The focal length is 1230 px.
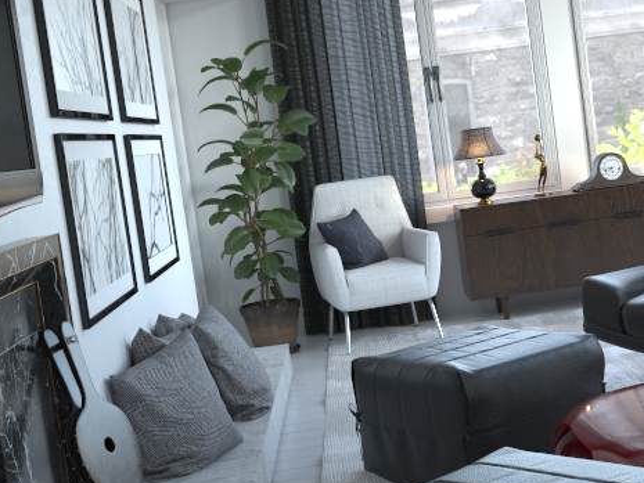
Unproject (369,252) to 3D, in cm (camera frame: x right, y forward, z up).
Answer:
(24, 615, -6)

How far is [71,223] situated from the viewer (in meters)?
3.26

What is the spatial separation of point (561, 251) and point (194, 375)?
3.05m

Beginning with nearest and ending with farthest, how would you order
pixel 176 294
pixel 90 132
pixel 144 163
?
pixel 90 132
pixel 144 163
pixel 176 294

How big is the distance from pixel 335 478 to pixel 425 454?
37 centimetres

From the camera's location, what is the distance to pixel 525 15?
6.68 metres

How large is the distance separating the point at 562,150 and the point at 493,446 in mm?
3591

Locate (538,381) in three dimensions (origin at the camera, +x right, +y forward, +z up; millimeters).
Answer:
(618, 3484, -400)

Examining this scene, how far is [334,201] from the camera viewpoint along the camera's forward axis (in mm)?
6437

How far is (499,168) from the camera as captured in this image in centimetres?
675

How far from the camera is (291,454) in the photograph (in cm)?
422

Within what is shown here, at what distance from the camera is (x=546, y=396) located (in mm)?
3493

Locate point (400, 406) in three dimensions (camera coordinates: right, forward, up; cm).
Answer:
(23, 358, -48)

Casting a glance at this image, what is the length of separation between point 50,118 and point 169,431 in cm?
95

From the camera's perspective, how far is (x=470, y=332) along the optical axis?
13.0 feet

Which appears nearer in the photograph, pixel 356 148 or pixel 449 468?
pixel 449 468

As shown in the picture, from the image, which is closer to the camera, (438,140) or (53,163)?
(53,163)

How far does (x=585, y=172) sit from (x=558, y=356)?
3345 millimetres

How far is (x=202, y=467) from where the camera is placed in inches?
141

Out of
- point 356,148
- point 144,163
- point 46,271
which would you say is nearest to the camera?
point 46,271

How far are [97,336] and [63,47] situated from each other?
0.81m

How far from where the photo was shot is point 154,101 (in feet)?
16.4

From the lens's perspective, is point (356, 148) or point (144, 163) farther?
point (356, 148)
